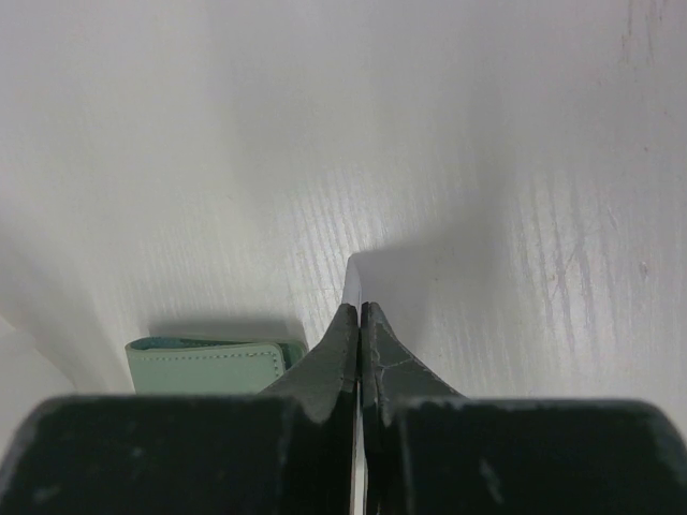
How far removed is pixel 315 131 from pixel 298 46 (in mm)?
29

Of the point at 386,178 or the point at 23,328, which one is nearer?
the point at 386,178

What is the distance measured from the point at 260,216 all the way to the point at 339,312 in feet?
0.22

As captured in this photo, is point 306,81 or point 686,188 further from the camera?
point 306,81

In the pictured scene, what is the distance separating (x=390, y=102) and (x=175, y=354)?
0.439 feet

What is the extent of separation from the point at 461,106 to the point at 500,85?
0.01 meters

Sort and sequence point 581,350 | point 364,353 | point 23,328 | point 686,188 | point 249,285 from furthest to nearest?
point 23,328 > point 249,285 > point 581,350 > point 686,188 > point 364,353

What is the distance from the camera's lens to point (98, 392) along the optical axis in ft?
0.76

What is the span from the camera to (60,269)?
0.22 metres

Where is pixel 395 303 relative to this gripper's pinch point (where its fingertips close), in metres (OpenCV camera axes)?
(0.014, 0.000, 0.026)

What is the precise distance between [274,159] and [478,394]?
118 mm

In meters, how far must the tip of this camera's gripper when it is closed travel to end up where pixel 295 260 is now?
0.04

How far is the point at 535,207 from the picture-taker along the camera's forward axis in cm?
15.2

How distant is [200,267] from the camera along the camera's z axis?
7.73 inches

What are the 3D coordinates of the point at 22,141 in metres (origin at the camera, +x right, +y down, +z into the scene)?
(-0.139, -0.050, 0.206)

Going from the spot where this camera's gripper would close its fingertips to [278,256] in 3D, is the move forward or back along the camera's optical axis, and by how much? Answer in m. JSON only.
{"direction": "forward", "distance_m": 0.035}

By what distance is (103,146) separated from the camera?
194mm

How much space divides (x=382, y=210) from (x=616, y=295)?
0.09 metres

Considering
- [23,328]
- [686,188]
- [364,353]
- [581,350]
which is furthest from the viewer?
[23,328]

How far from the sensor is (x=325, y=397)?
7.6 centimetres

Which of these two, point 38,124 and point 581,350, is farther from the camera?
point 38,124

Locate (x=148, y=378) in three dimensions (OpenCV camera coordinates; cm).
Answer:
(-8.4, 5.3, 20.5)

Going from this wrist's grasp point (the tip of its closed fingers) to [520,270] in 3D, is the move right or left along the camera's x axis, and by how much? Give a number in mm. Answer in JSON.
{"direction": "right", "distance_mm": 56}

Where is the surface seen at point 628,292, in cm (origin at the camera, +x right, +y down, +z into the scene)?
(9.5, 1.2, 15.0)

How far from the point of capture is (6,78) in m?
0.20

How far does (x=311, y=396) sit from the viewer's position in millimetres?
77

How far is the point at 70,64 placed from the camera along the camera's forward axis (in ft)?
0.62
